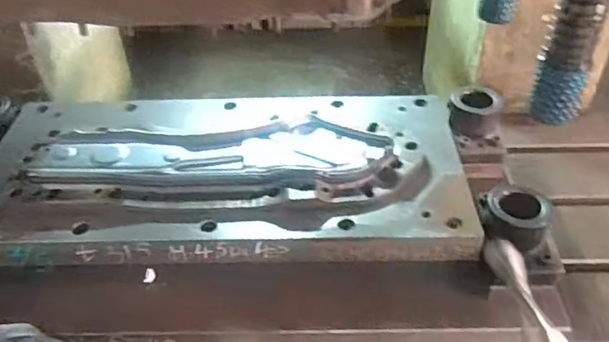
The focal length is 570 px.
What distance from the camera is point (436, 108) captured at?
83.2 centimetres

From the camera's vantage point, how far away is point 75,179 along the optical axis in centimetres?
70.5

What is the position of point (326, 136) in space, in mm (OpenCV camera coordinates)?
(29, -45, 748)

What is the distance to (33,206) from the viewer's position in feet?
2.226

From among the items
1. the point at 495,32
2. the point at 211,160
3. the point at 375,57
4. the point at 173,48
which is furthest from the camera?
the point at 375,57

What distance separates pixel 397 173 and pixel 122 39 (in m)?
1.209

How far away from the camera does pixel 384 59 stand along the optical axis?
1.885 m

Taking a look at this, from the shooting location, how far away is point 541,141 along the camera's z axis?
3.959 ft

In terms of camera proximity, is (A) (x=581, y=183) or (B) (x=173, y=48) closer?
(A) (x=581, y=183)

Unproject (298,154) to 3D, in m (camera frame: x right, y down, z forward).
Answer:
(-0.008, -0.020, 0.720)

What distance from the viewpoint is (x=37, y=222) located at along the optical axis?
0.670 metres

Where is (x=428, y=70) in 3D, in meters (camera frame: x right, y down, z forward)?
(0.362, -0.294, 1.652)

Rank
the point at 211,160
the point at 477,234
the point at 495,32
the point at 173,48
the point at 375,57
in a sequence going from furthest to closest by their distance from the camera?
the point at 375,57 > the point at 173,48 > the point at 495,32 > the point at 211,160 > the point at 477,234

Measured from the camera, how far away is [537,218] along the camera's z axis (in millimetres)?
641

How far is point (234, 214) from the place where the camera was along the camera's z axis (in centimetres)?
66.6

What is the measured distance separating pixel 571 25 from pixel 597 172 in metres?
0.626

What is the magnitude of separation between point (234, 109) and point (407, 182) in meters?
0.300

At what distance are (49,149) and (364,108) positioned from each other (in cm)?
43.3

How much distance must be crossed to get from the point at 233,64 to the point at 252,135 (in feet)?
3.664

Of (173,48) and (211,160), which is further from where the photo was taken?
(173,48)

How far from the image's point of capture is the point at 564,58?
52.1 centimetres

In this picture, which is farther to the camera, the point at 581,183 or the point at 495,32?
the point at 495,32

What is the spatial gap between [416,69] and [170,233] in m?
1.276
